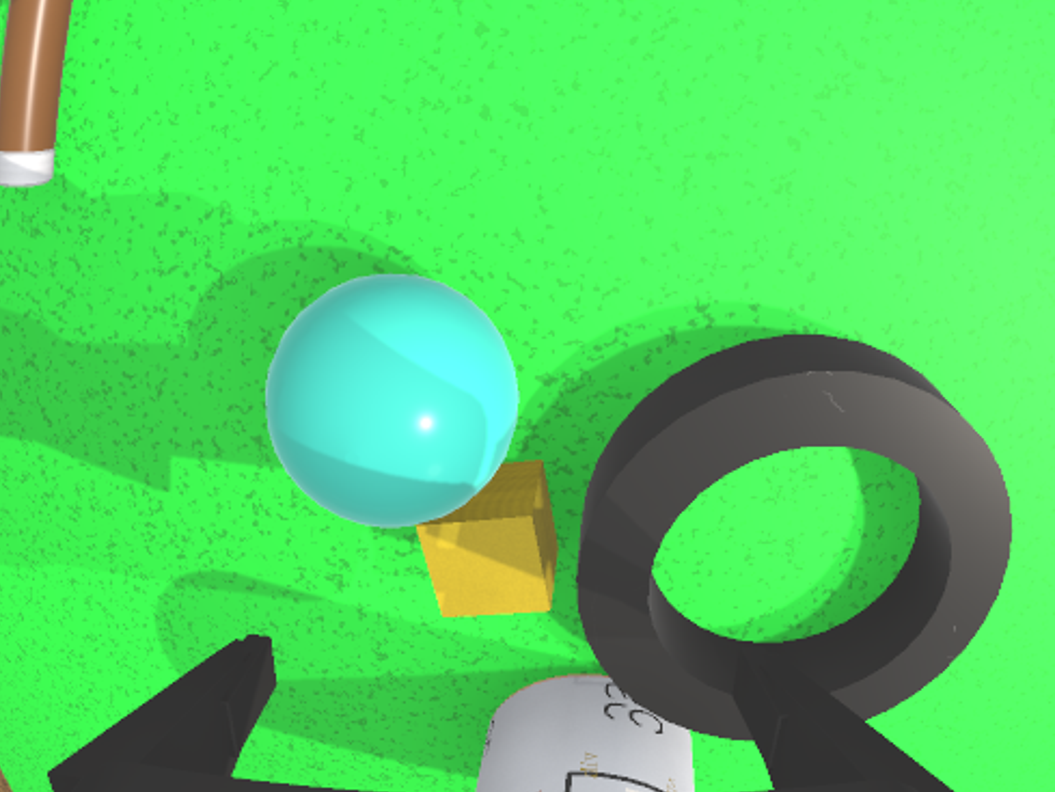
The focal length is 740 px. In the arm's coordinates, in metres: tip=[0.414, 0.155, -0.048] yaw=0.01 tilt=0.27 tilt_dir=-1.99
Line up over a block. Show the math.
Block: pixel (495, 547)
Where the gripper would land: (517, 605)
Offset right in the image ≈ -0.006 m
Offset up in the image ≈ 0.016 m
Image right, in the arm's axes = (cos(yaw), sin(yaw)) = (cos(0.01), sin(0.01)) = (1.000, 0.010)
Image up, in the arm's axes = (-sin(yaw), cos(yaw)) = (-0.010, 1.000)
Move = offset right · image right + offset up · image up = -0.006 · (1.000, 0.010) + 0.016 · (-0.010, 1.000) = (-0.006, 0.016) m
Target = tip + move = (0.414, 0.155) + (-0.006, 0.016) = (0.408, 0.171) m
Distance to move = √((-0.006)² + 0.016²) = 0.017 m
Already lined up (within 0.02 m)? 0.017 < 0.02, so yes
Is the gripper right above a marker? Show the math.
Marker: pixel (33, 67)
Where the gripper would land: (517, 605)
Offset right in the image ≈ -0.123 m
Offset up in the image ≈ 0.129 m
Image right, in the arm's axes = (cos(yaw), sin(yaw)) = (cos(0.01), sin(0.01)) = (1.000, 0.010)
Image up, in the arm's axes = (-sin(yaw), cos(yaw)) = (-0.010, 1.000)
Move = offset right · image right + offset up · image up = -0.123 · (1.000, 0.010) + 0.129 · (-0.010, 1.000) = (-0.124, 0.128) m
Target = tip + move = (0.414, 0.155) + (-0.124, 0.128) = (0.290, 0.283) m
Distance to move = √((-0.124)² + 0.128²) = 0.178 m
Lined up (within 0.02 m)? 0.178 ≥ 0.02, so no
